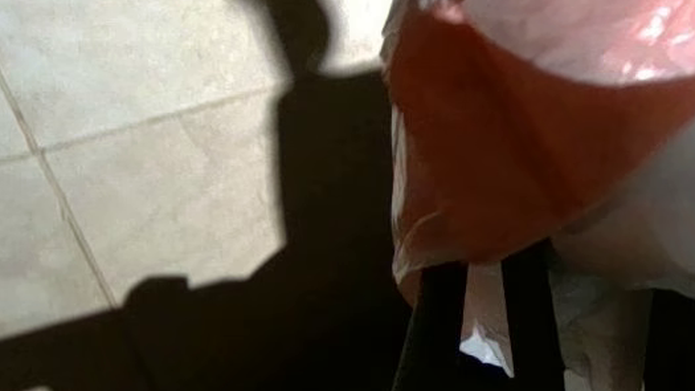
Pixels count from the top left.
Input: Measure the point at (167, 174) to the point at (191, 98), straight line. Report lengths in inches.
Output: 1.8 in.
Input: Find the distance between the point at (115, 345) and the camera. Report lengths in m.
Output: 0.532 m.
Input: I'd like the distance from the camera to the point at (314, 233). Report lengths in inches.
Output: 20.6 in.
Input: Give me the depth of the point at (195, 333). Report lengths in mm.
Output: 547 mm.
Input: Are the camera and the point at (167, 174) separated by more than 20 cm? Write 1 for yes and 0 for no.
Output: 1
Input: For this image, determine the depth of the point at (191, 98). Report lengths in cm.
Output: 43.4 cm.
